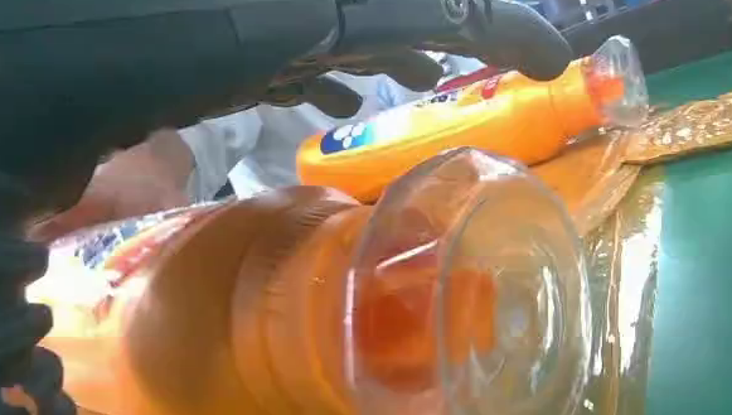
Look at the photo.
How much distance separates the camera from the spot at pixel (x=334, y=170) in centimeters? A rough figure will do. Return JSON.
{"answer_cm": 48}
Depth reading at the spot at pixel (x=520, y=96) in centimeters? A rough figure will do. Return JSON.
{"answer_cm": 39}
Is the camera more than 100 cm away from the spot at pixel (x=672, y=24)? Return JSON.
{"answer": false}
